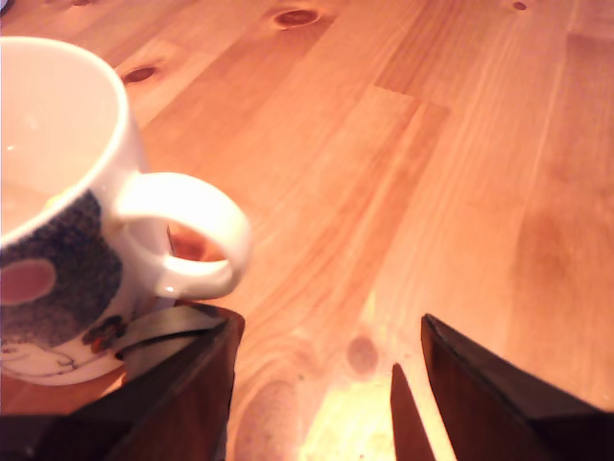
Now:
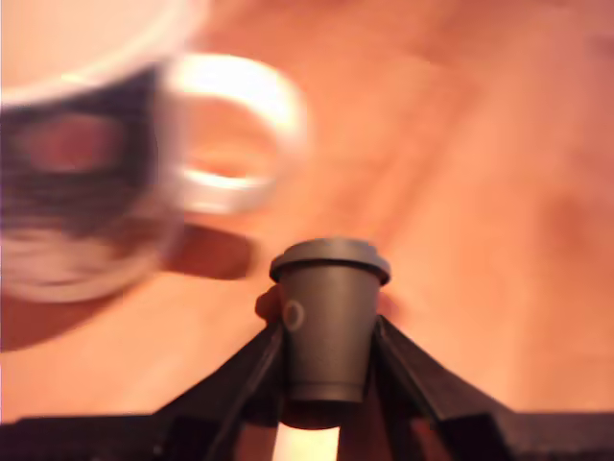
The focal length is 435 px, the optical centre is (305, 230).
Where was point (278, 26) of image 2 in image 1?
[250, 79]
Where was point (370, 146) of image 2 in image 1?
[344, 188]
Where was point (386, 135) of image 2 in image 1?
[358, 175]
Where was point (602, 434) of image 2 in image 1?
on the gripper
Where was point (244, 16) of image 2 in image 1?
[218, 75]
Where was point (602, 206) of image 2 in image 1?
[576, 216]
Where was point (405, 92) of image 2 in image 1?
[375, 128]
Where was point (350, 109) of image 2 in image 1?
[323, 153]
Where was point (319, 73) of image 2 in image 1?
[292, 121]
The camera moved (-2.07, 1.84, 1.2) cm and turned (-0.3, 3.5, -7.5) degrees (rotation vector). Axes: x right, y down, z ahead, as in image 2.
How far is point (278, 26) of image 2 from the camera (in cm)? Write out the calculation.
Same point in image 1: (250, 79)
Lens distortion: small
Corrected for the turn = (250, 79) rotated by (0.3, -3.5, 7.5) degrees = (243, 67)
Parallax in y = 67 − 26 = 41 px
Pixels from centre = 67 − 230 = -163 px
Depth = (focal length × move down − pixels from centre × move ahead) ÷ parallax = (435 × 1.84 − (-163) × 1.2) ÷ 41 = (800.4 − (-195.6)) ÷ 41 = 996 ÷ 41 = 24.3 cm
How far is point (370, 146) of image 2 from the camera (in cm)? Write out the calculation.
Same point in image 1: (344, 188)
Lens distortion: small
Corrected for the turn = (344, 188) rotated by (0.3, -3.5, 7.5) degrees = (323, 190)
Parallax in x = 323 − 370 = -47 px
Pixels from centre = 323 − 305 = 18 px
Depth = (focal length × move right − pixels from centre × move ahead) ÷ parallax = (435 × (-2.07) − 18 × 1.2) ÷ (-47) = (-900.45 − 21.6) ÷ (-47) = -922.05 ÷ (-47) = 19.6 cm
